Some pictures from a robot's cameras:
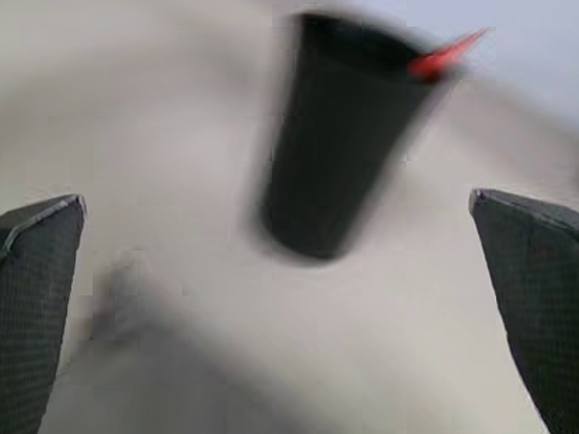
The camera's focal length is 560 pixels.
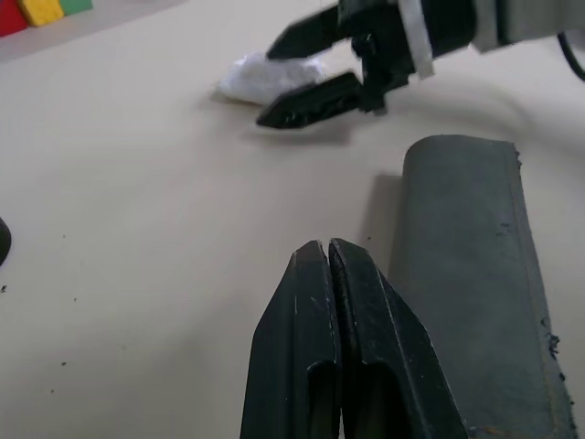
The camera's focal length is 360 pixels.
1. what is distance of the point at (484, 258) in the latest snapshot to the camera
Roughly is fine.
14cm.
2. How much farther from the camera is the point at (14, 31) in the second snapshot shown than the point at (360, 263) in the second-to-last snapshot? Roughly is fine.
11cm.
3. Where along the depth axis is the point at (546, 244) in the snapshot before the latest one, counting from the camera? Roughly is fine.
8cm.
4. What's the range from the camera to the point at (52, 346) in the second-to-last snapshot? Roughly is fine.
8cm.
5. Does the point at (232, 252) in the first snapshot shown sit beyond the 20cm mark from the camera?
Yes.
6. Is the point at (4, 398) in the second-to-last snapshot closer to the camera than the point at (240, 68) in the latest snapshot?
Yes.
